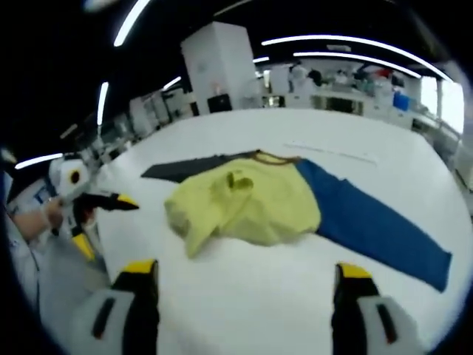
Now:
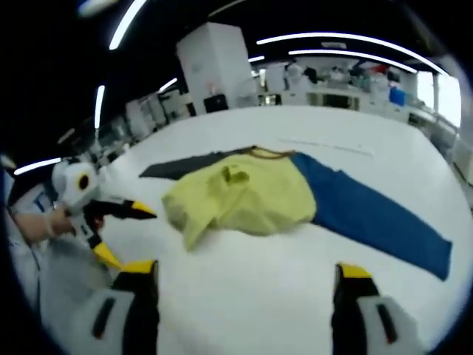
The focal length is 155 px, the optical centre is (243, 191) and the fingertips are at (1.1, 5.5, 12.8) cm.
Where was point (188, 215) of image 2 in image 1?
[191, 223]
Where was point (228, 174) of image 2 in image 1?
[232, 180]
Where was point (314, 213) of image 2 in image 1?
[318, 224]
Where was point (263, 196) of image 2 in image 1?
[267, 204]
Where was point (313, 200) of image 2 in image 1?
[318, 210]
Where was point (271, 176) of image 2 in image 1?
[276, 183]
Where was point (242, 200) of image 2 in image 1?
[246, 209]
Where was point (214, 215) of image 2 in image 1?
[218, 223]
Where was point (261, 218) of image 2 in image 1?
[265, 228]
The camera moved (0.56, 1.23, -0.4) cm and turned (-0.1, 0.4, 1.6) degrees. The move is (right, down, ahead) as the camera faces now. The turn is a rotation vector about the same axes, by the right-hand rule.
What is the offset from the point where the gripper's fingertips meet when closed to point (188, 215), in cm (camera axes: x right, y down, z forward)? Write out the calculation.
Same point in image 1: (191, 223)
Lens distortion: small
With the camera's turn undone = (191, 223) rotated by (0.1, -0.4, -1.6) degrees = (191, 224)
Shift in y = 224 − 215 = 9 px, too small to triangulate
Depth ≈ 22.3 cm
Right of the camera ≈ -8.3 cm
Down from the camera ≈ 3.7 cm
From the fingertips = (right, down, depth) − fingertips = (-8.3, 3.7, 22.3) − (1.1, 5.5, 12.8) = (-9.4, -1.8, 9.5) cm
If I closed now, would that point be between the fingertips? no
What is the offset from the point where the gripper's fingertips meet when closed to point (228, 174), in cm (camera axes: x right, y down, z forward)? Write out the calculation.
Same point in image 1: (232, 180)
Lens distortion: small
With the camera's turn undone = (232, 180) rotated by (0.1, -0.4, -1.6) degrees = (231, 180)
Shift in y = 180 − 174 = 6 px, too small to triangulate
Depth ≈ 31.6 cm
Right of the camera = (x − centre x) × depth ÷ focal length = (228 − 243) × 31.6 ÷ 155 = -3.1 cm
Down from the camera = (y − centre y) × depth ÷ focal length = (174 − 191) × 31.6 ÷ 155 = -3.5 cm
From the fingertips = (right, down, depth) − fingertips = (-3.1, -3.5, 31.6) − (1.1, 5.5, 12.8) = (-4.2, -9.0, 18.8) cm
If I closed now, would that point be between the fingertips? no
